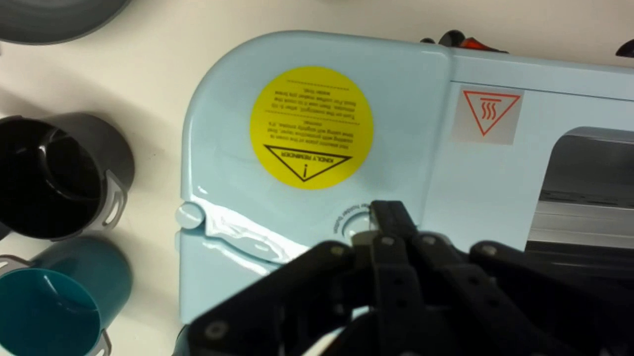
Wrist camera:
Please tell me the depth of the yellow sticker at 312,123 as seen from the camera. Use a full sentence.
In this image, the depth of the yellow sticker at 312,123 is roughly 19 centimetres.
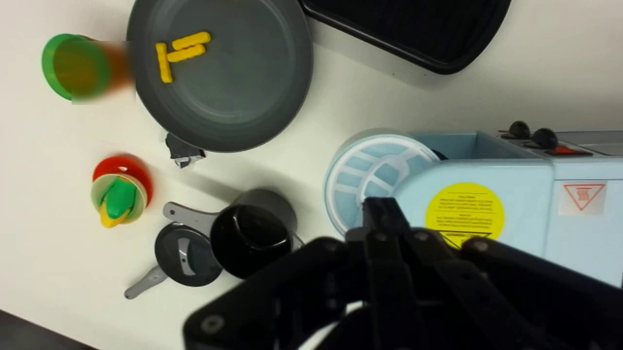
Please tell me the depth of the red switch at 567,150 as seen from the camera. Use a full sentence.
In this image, the depth of the red switch at 567,150 is roughly 30 centimetres.
